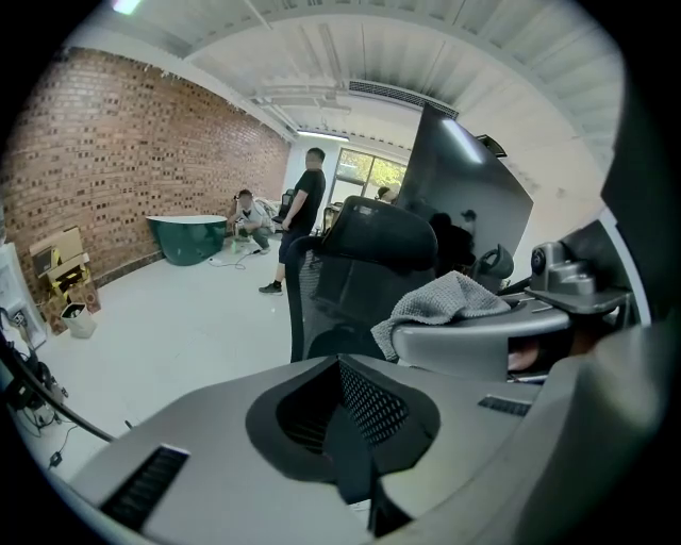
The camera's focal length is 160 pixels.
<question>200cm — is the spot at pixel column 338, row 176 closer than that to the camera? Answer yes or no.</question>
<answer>No.</answer>
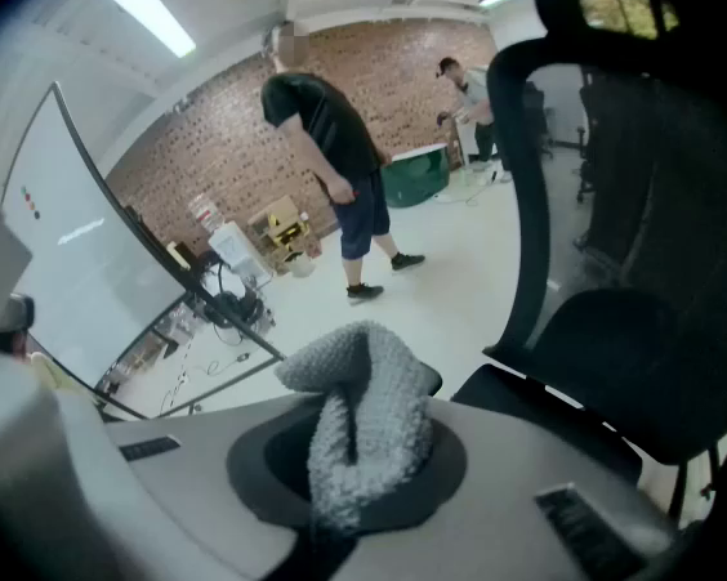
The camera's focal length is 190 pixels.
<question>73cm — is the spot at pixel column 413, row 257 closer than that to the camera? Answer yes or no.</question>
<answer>No.</answer>
